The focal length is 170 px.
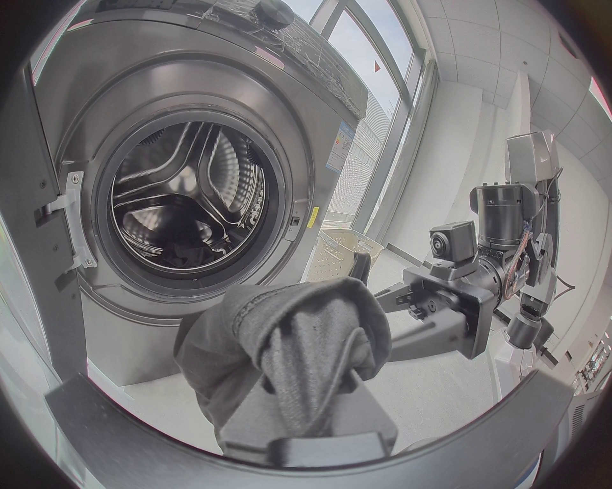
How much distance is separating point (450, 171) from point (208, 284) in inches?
100.31

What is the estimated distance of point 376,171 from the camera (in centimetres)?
176.2

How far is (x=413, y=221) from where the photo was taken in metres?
1.98

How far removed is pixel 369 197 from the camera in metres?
1.90

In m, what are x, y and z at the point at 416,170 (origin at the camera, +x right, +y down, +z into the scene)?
(1.446, -0.967, 1.801)

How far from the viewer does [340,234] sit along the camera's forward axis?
0.98m

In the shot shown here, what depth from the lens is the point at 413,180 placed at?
6.084ft

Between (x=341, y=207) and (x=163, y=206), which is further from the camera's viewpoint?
(x=341, y=207)

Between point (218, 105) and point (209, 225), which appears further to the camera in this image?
point (209, 225)

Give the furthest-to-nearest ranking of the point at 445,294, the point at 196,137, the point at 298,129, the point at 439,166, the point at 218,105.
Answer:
the point at 439,166 > the point at 196,137 > the point at 298,129 > the point at 218,105 > the point at 445,294

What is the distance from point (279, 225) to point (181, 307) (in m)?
0.26

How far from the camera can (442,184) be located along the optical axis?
1.63 metres

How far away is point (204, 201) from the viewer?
465 millimetres

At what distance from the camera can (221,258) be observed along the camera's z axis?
37.1cm

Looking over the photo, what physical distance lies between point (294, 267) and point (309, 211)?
16.4 centimetres

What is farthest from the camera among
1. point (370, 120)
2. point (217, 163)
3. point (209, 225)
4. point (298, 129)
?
point (370, 120)

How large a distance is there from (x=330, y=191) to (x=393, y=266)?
66.41 inches

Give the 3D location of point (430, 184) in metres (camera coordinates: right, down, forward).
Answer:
(1.594, -0.773, 1.725)

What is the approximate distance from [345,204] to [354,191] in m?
0.18

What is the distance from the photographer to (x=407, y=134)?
1.61 m

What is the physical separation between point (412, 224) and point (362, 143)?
1.30 meters

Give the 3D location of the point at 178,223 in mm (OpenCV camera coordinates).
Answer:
(-405, -67, 448)
